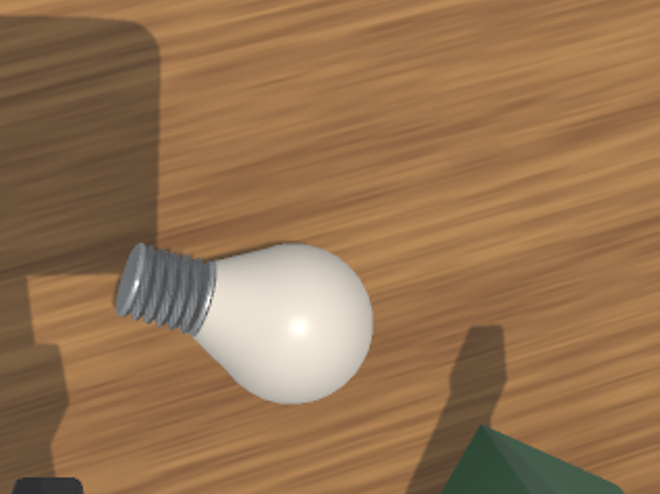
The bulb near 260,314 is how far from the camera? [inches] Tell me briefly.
From the viewpoint of this photo, the bulb near 260,314 is 10 in away.

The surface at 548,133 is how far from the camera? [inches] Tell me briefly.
From the viewpoint of this photo, the surface at 548,133 is 12 in away.

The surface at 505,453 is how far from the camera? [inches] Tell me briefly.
From the viewpoint of this photo, the surface at 505,453 is 12 in away.

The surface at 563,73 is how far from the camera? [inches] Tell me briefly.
From the viewpoint of this photo, the surface at 563,73 is 11 in away.

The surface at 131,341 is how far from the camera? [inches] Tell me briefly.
From the viewpoint of this photo, the surface at 131,341 is 11 in away.

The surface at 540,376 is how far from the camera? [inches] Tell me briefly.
From the viewpoint of this photo, the surface at 540,376 is 12 in away.

